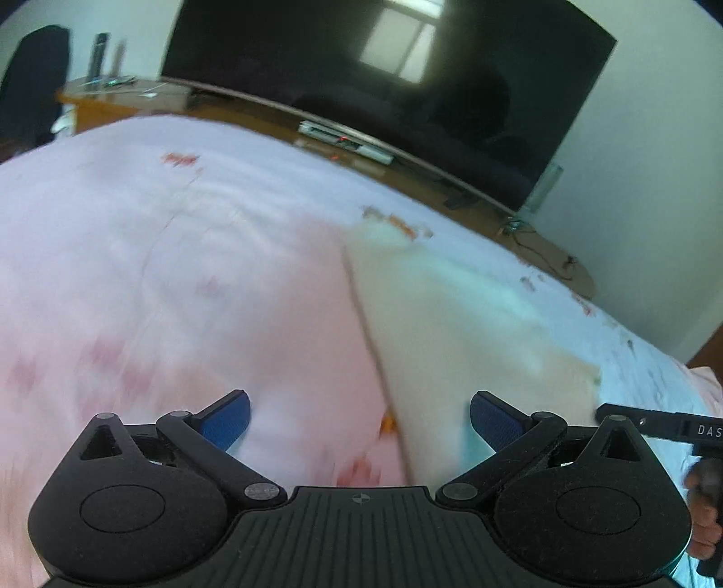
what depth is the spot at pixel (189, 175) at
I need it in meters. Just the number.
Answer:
0.259
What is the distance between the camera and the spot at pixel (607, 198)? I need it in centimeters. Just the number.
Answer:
99.4
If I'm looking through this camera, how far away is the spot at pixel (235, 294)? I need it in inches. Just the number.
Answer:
7.4
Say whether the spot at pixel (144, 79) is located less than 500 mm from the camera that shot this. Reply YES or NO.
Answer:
NO
